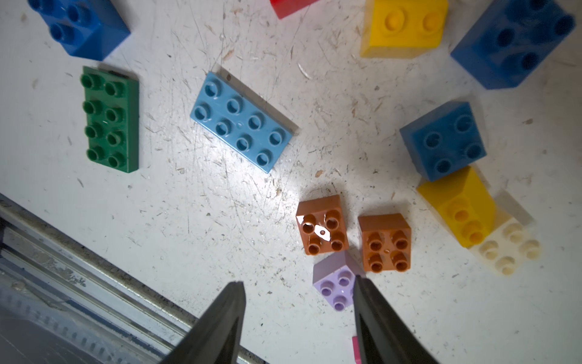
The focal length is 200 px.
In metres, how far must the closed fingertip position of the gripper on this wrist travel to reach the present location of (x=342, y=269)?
0.068

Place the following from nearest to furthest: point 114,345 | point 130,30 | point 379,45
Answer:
point 379,45 < point 130,30 < point 114,345

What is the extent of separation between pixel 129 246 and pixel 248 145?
15.2cm

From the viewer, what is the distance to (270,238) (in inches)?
6.78

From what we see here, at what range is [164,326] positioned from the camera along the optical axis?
21.3 centimetres

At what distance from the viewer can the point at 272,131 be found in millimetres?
132

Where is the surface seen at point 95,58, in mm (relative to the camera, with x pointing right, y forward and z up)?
(-135, 136, 75)

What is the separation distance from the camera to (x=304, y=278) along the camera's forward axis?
0.181 metres

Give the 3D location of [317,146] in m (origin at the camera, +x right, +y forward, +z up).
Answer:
(0.016, 0.146, 0.021)

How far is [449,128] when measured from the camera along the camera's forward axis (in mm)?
116

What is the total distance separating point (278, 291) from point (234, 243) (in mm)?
59

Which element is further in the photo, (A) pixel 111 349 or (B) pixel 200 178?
(A) pixel 111 349

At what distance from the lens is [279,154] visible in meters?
0.140

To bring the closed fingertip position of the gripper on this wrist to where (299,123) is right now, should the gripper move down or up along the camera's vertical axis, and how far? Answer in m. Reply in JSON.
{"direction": "up", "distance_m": 0.086}

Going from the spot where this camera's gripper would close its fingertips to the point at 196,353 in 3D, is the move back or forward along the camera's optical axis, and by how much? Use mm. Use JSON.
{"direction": "back", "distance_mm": 34}

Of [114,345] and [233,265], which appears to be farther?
[114,345]

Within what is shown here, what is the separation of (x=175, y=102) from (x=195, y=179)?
5.4 centimetres

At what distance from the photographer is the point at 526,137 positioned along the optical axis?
133 millimetres

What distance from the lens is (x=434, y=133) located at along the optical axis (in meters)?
0.115

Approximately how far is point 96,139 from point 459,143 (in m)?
0.244

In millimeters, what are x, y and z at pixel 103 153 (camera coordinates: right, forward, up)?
(-145, 153, 17)

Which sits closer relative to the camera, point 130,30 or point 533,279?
point 130,30

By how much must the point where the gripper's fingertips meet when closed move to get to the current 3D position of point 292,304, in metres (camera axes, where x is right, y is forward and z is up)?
(-0.003, 0.096, -0.060)

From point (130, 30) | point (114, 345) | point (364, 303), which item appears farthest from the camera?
point (114, 345)

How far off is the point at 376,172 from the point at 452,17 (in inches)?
3.70

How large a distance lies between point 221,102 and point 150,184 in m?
0.093

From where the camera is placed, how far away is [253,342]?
21.0 centimetres
